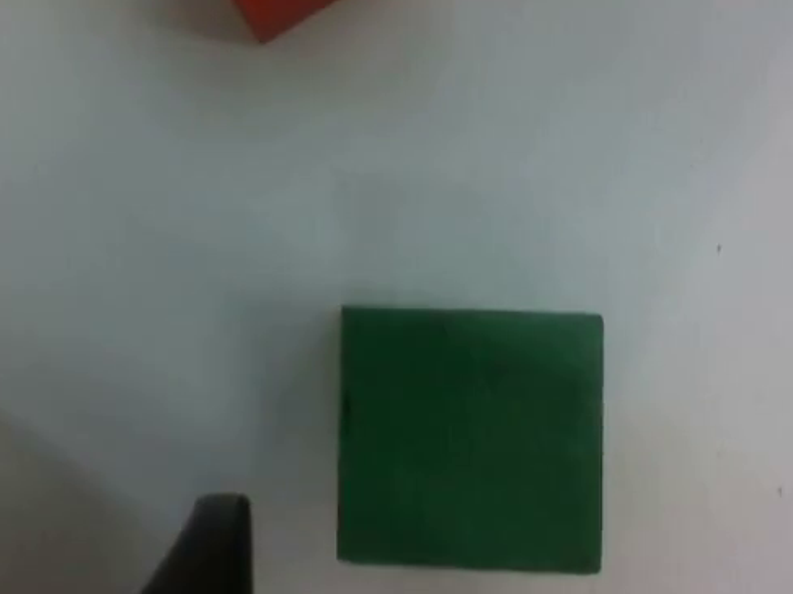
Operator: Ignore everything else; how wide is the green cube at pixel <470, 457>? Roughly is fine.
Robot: 49 millimeters
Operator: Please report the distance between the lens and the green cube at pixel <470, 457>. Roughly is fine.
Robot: 189 millimeters
